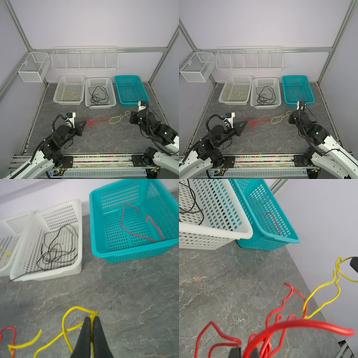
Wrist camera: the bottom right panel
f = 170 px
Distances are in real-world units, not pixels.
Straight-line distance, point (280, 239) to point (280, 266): 7 inches.
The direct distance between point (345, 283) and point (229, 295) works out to 21 inches.
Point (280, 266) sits 26 inches from the camera.
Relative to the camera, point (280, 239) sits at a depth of 20 inches.
